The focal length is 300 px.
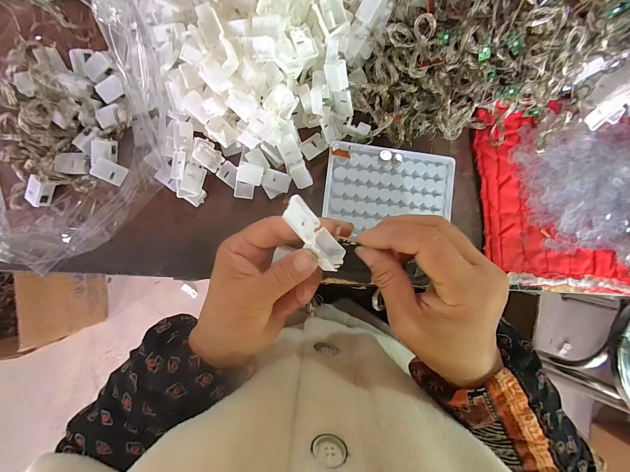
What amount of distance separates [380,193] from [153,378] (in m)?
0.25

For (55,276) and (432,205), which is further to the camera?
(55,276)

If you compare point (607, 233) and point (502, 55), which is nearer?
point (502, 55)

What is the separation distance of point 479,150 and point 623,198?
0.17 m

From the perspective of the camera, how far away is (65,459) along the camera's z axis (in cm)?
23.7

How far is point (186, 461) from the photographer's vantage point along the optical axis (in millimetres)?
179

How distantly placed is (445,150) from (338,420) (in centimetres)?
29.7

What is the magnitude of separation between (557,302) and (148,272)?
1325 millimetres

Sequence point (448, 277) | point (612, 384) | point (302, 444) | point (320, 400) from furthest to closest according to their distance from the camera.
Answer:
point (612, 384)
point (320, 400)
point (302, 444)
point (448, 277)

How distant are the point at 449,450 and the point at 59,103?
44.1 centimetres

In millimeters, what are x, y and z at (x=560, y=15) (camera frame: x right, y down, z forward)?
(223, -200, 271)

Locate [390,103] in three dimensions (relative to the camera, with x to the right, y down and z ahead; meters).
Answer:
(0.081, -0.142, 0.321)

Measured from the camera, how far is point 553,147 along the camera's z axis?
34.2cm

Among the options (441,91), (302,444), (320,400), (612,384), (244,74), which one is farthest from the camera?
(612,384)

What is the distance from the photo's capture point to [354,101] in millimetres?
323

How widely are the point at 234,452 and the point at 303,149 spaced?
266 mm

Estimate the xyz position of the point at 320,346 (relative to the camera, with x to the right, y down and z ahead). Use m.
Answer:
(0.006, 0.111, 0.300)

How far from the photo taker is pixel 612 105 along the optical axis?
33.4 centimetres

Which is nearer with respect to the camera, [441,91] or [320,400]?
[320,400]

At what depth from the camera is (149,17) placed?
28.4 cm

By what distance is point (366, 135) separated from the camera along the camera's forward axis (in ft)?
1.03

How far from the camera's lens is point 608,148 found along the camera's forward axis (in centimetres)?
34.1

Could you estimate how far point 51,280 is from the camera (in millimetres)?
766
